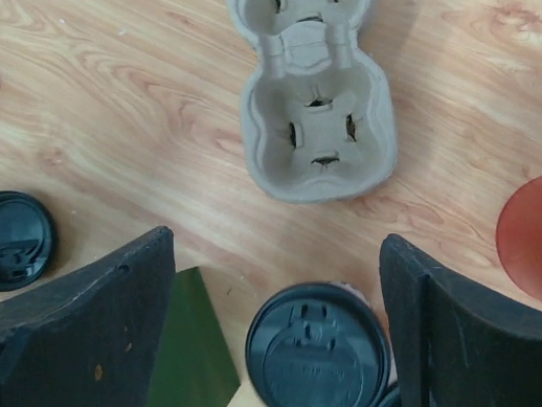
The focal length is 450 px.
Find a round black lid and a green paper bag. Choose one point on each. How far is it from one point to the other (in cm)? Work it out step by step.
Round black lid: at (6, 234), depth: about 41.7 cm
Green paper bag: at (195, 381), depth: about 32.7 cm
Offset across the image: about 21.9 cm
Depth offset = 41.7 - 32.7 = 9.0 cm
Total distance = sqrt(offset across the image^2 + depth offset^2) = sqrt(21.9^2 + 9.0^2) = 23.7 cm
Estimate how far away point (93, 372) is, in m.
0.092
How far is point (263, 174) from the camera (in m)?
0.315
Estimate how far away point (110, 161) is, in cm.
41.7
